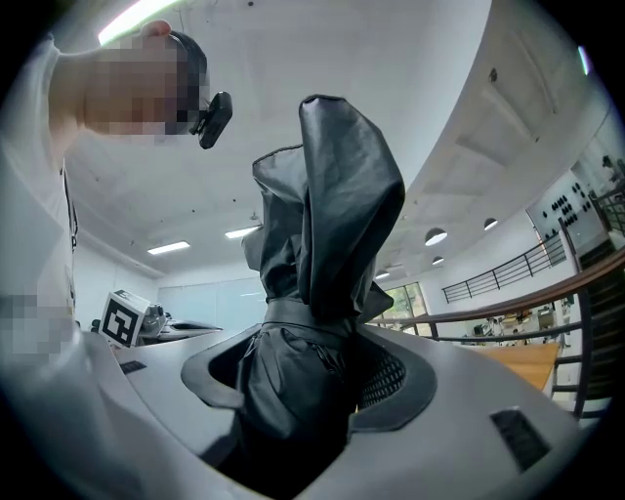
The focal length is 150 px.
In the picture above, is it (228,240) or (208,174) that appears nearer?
(208,174)

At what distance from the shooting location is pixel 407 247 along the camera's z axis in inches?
230.37

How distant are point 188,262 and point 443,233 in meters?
6.09

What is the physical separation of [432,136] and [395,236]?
15.860ft

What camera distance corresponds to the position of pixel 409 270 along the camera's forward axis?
5222 millimetres

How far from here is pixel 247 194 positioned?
263.5cm

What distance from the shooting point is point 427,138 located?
0.81 metres

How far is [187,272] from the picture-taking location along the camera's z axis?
3218 mm

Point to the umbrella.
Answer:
(317, 294)

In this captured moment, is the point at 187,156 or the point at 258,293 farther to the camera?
the point at 258,293

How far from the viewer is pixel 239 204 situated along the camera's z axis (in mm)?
2801

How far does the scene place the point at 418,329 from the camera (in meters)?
5.56

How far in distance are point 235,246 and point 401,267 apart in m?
5.79

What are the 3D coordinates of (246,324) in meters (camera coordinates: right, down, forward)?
(-1.413, 1.609, 2.847)

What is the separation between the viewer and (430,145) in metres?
0.81

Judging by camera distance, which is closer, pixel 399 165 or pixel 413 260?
pixel 399 165

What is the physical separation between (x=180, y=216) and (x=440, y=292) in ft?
34.92

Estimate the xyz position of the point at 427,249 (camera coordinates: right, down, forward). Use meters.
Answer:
(5.219, -0.029, 5.733)
